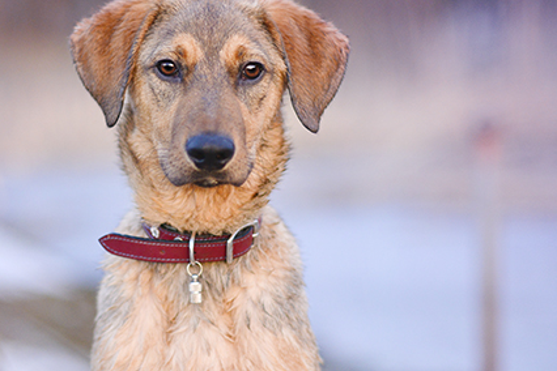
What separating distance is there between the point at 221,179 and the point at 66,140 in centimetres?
598

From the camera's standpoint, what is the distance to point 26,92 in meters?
7.76

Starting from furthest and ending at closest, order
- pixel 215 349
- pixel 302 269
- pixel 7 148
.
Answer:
pixel 7 148, pixel 302 269, pixel 215 349

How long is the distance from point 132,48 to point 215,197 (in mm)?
500

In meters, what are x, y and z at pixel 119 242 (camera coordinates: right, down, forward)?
(-0.43, 0.15, 1.70)

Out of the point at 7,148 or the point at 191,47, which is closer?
the point at 191,47

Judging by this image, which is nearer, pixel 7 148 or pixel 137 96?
pixel 137 96

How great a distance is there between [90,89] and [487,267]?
1.97m

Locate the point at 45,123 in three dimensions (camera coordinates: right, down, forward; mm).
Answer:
(-2755, -734, 7299)

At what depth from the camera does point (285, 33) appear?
192 centimetres

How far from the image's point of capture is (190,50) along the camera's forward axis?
1833mm

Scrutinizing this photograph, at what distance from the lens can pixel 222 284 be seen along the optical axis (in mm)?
1737

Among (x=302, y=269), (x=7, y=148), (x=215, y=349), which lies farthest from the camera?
(x=7, y=148)

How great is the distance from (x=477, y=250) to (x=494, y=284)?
1354 mm

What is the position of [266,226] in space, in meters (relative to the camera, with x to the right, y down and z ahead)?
(-0.04, 0.12, 1.91)

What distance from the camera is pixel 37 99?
296 inches

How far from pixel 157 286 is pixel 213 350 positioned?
0.79ft

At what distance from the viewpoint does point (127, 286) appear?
1763 mm

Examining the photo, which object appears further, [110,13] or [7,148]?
[7,148]

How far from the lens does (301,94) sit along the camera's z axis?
72.2 inches

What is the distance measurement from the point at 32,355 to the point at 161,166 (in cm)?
234

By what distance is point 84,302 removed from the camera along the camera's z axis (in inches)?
171

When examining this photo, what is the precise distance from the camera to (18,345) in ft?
12.1
